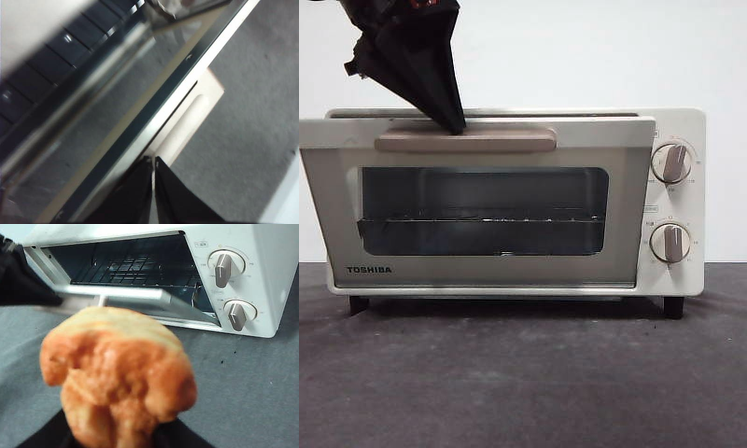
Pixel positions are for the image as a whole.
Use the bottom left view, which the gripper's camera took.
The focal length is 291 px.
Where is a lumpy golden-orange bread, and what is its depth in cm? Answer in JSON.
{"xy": [117, 378], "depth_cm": 7.9}
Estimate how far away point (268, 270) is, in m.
0.30
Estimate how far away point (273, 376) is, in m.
0.36
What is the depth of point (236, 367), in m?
0.39
